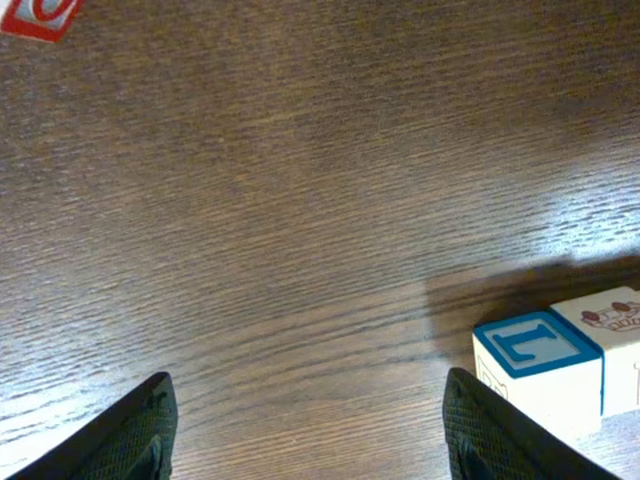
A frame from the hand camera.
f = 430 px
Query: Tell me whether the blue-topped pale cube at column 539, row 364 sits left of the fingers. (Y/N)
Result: N
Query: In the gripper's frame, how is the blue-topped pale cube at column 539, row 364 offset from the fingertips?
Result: right 7.3 cm, down 2.4 cm and forward 3.6 cm
